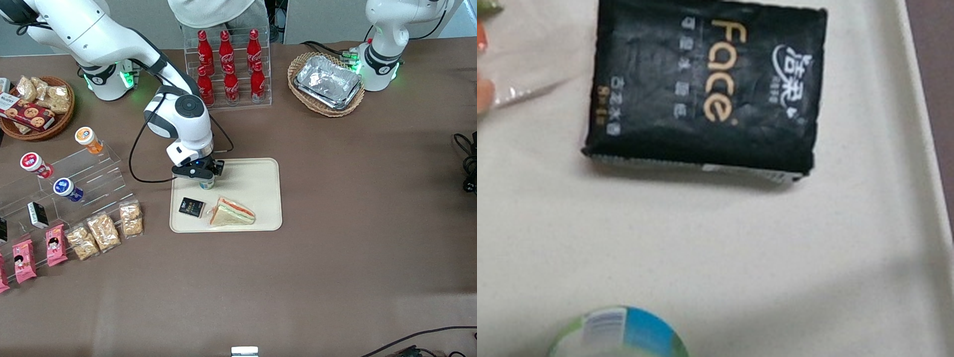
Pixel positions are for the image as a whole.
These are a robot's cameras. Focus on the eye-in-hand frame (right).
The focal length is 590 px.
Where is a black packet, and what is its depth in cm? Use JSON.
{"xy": [703, 86], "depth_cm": 18.0}
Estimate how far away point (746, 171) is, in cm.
19.1
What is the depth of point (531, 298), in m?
0.210
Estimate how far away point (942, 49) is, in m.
0.212
